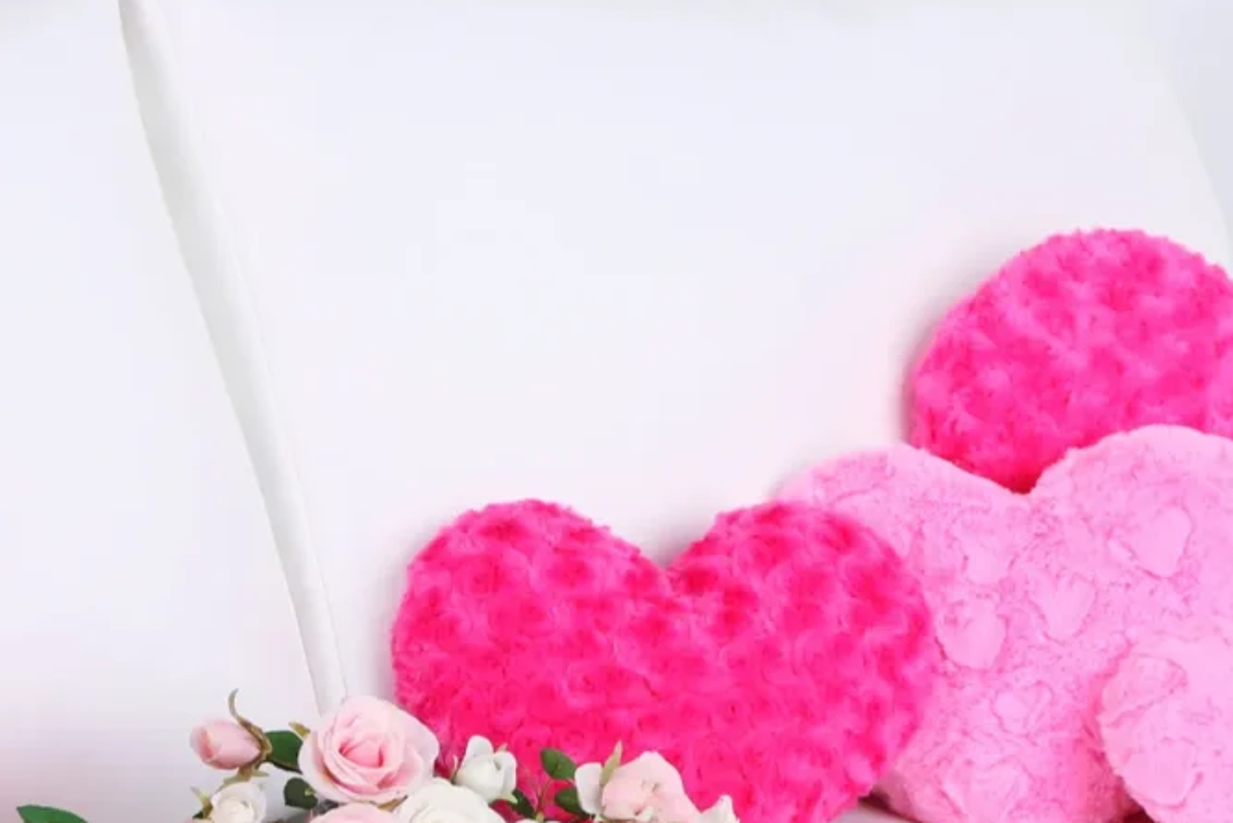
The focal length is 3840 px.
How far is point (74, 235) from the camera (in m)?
2.269
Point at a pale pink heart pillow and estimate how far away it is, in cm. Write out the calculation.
Location: (1058, 609)
Edge pixels: (882, 785), (1228, 442)
Span in pixels = √((1228 − 882)² + (785 − 442)²) = 487 px
Actual span ≈ 30.2 cm
Depth = focal length × actual span ÷ span in pixels = 3840 × 30.2 ÷ 487 = 238.1 cm
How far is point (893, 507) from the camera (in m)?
2.405
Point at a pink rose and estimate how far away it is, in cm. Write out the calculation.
Location: (370, 753)
Edge pixels: (302, 759), (440, 746)
Span in pixels = √((440 − 302)² + (759 − 746)²) = 139 px
Actual span ≈ 7.6 cm
Depth = focal length × actual span ÷ span in pixels = 3840 × 7.6 ÷ 139 = 210.0 cm
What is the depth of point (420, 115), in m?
2.367
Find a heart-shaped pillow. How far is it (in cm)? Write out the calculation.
Location: (673, 653)
Edge pixels: (398, 616), (928, 687)
Span in pixels = √((928 − 398)² + (687 − 616)²) = 535 px
Actual span ≈ 31.8 cm
Depth = focal length × actual span ÷ span in pixels = 3840 × 31.8 ÷ 535 = 228.2 cm
